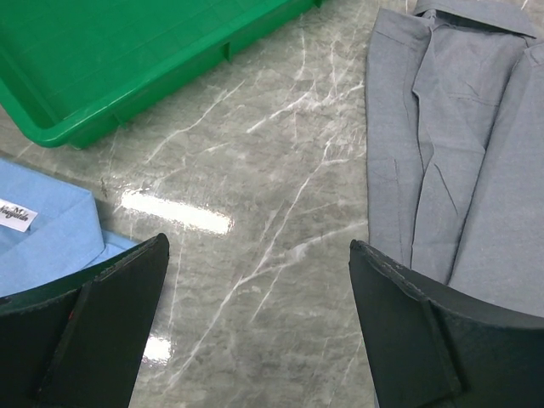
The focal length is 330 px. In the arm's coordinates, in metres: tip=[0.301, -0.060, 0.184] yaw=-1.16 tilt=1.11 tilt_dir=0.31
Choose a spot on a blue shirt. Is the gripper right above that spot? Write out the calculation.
Blue shirt: at (65, 241)
Where the gripper would land: (230, 263)
Offset right in the image ≈ -0.135 m
Offset up in the image ≈ 0.013 m
Image right, in the arm's axes = (cos(yaw), sin(yaw)) = (cos(-1.16), sin(-1.16)) = (0.399, -0.917)
Image up, in the arm's axes = (-sin(yaw), cos(yaw)) = (0.917, 0.399)
Move = offset right · image right + offset up · image up = -0.135 · (0.399, -0.917) + 0.013 · (0.917, 0.399) = (-0.042, 0.129) m
New position = tip + move = (0.301, -0.060) + (-0.042, 0.129) = (0.259, 0.069) m
Distance to move = √((-0.042)² + 0.129²) = 0.136 m
Lined up (within 0.02 m)? 0.136 ≥ 0.02, so no
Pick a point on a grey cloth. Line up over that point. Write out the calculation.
Grey cloth: at (456, 74)
Where the gripper would land: (230, 263)
Offset right in the image ≈ 0.257 m
Offset up in the image ≈ 0.224 m
Image right, in the arm's axes = (cos(yaw), sin(yaw)) = (cos(-1.16), sin(-1.16)) = (0.399, -0.917)
Image up, in the arm's axes = (-sin(yaw), cos(yaw)) = (0.917, 0.399)
Move = offset right · image right + offset up · image up = 0.257 · (0.399, -0.917) + 0.224 · (0.917, 0.399) = (0.308, -0.146) m
New position = tip + move = (0.301, -0.060) + (0.308, -0.146) = (0.609, -0.206) m
Distance to move = √(0.308² + (-0.146)²) = 0.341 m
Already lined up (within 0.02 m)? 0.341 ≥ 0.02, so no
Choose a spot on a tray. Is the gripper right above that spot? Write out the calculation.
Tray: at (86, 64)
Where the gripper would land: (230, 263)
Offset right in the image ≈ -0.148 m
Offset up in the image ≈ 0.189 m
Image right, in the arm's axes = (cos(yaw), sin(yaw)) = (cos(-1.16), sin(-1.16)) = (0.399, -0.917)
Image up, in the arm's axes = (-sin(yaw), cos(yaw)) = (0.917, 0.399)
Move = offset right · image right + offset up · image up = -0.148 · (0.399, -0.917) + 0.189 · (0.917, 0.399) = (0.114, 0.211) m
New position = tip + move = (0.301, -0.060) + (0.114, 0.211) = (0.415, 0.151) m
Distance to move = √(0.114² + 0.211²) = 0.240 m
Lined up (within 0.02 m)? 0.240 ≥ 0.02, so no
